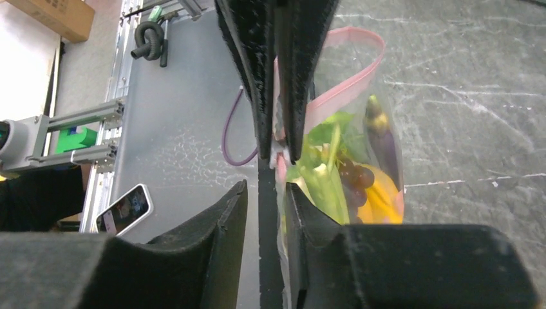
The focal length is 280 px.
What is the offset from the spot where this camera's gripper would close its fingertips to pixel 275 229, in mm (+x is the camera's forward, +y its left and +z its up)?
(342, -1, -115)

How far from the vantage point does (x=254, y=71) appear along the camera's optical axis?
10.6 centimetres

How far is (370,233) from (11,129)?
3.337ft

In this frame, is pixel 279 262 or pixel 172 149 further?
pixel 172 149

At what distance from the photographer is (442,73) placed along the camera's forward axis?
0.475 metres

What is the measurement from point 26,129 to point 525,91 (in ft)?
3.739

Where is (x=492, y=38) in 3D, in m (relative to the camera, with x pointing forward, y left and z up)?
(0.463, -0.359, 0.193)

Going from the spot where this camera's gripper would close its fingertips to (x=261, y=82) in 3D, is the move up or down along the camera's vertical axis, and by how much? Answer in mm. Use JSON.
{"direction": "up", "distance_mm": 46}

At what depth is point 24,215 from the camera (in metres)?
0.834

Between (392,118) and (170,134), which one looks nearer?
(392,118)

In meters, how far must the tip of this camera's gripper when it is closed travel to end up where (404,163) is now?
0.371

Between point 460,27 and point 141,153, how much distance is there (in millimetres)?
708

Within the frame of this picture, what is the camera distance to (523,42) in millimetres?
445

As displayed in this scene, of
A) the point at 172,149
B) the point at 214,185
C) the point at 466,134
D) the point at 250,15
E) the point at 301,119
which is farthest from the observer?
the point at 172,149

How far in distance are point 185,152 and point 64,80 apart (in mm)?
2443

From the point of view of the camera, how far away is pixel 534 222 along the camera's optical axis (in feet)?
1.231

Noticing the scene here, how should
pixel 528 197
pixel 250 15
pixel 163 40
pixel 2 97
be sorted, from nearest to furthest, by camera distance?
pixel 250 15, pixel 528 197, pixel 163 40, pixel 2 97

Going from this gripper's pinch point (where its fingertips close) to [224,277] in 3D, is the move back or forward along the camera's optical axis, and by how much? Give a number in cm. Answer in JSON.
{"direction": "back", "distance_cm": 6.1}

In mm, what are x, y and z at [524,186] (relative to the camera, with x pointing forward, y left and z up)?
(390, -348, -47)

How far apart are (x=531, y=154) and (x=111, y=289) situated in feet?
1.741

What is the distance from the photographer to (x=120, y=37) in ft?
2.755

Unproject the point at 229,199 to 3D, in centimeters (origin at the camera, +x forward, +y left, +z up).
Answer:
(11.5, 2.0, -1.9)

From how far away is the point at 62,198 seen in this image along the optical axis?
0.909 meters

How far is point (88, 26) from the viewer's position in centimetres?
242.9

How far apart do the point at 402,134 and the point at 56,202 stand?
1.042m

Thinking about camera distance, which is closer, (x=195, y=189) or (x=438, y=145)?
(x=438, y=145)

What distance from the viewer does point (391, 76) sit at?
0.505 m
